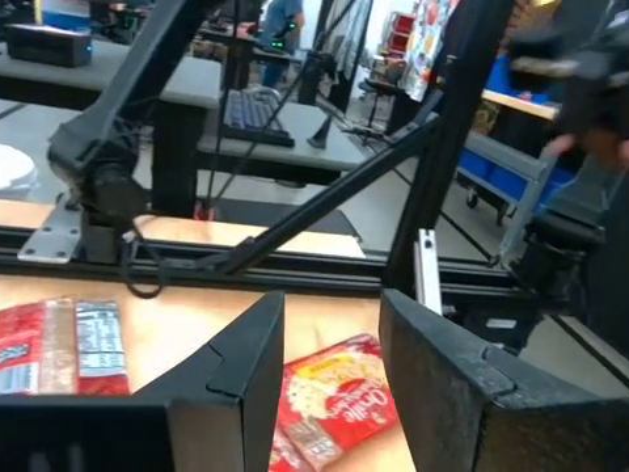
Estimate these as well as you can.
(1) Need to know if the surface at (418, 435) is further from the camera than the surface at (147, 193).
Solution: no
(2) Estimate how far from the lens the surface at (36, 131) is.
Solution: about 307.2 cm
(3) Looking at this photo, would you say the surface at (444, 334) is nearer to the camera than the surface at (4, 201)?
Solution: yes
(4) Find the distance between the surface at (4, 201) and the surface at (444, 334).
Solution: about 66.4 cm
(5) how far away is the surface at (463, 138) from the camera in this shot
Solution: about 46.4 cm
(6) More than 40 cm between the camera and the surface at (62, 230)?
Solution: yes
